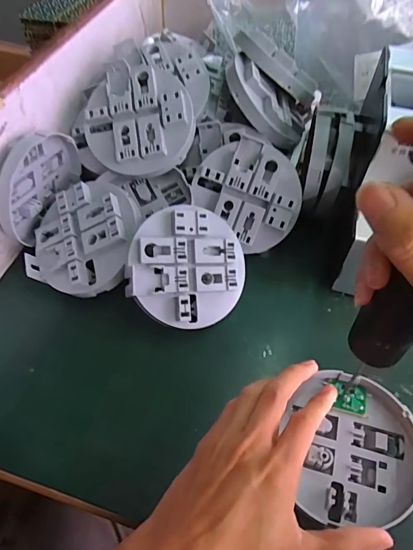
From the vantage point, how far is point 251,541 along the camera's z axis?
0.767 ft

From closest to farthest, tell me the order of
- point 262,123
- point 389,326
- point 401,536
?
point 389,326 → point 401,536 → point 262,123

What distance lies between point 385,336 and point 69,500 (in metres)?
0.237

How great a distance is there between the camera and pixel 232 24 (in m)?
0.511

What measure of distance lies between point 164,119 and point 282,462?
0.299 metres

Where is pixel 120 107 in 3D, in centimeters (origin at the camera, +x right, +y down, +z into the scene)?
(-8.0, -15.6, 38.6)

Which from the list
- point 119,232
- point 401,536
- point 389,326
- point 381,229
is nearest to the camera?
point 381,229

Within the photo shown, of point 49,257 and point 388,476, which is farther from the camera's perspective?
point 49,257

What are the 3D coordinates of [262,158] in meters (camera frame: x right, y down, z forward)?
(0.051, -0.107, 0.381)

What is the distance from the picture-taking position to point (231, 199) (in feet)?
1.283

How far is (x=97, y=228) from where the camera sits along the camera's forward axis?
0.357m

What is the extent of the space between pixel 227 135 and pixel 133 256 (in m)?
0.159

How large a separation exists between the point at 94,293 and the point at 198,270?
0.094m

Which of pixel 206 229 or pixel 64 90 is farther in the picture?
pixel 64 90

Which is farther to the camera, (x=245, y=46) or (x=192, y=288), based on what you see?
(x=245, y=46)

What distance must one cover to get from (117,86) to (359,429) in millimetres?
363

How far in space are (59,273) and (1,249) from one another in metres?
0.067

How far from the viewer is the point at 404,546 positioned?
272 millimetres

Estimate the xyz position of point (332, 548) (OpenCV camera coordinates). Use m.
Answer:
(0.074, 0.161, 0.244)

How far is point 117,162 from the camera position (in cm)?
38.5

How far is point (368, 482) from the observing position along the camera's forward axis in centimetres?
28.2

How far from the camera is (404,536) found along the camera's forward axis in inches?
10.83

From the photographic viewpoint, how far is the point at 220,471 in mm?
257
